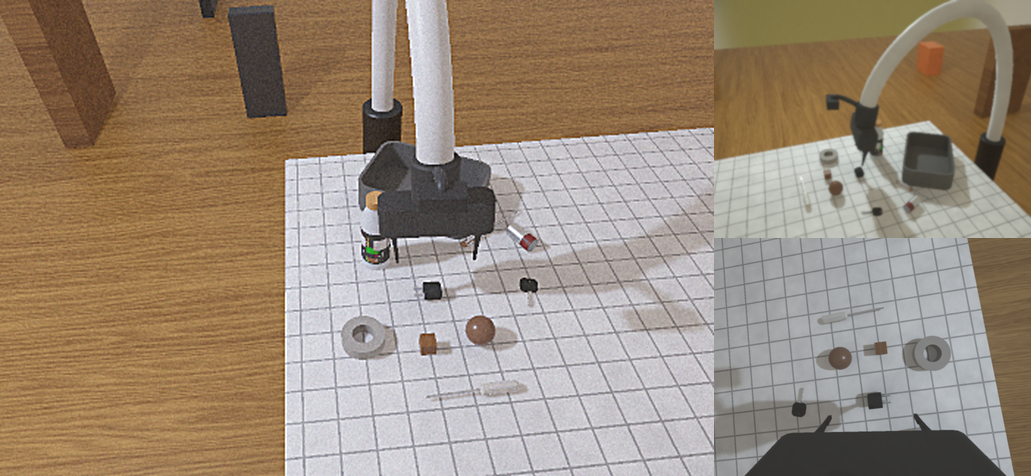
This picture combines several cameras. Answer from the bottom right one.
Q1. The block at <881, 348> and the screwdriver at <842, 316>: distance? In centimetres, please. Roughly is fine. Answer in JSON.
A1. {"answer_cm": 10}

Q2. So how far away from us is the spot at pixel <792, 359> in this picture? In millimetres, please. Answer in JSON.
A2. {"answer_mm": 258}

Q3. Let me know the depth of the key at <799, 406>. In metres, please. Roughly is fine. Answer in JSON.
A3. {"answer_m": 0.25}

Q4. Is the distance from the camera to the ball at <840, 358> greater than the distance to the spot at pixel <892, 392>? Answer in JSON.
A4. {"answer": false}

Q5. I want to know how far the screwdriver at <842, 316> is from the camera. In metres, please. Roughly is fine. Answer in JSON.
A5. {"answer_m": 0.24}

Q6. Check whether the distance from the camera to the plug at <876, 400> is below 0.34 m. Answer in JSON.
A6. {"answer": true}

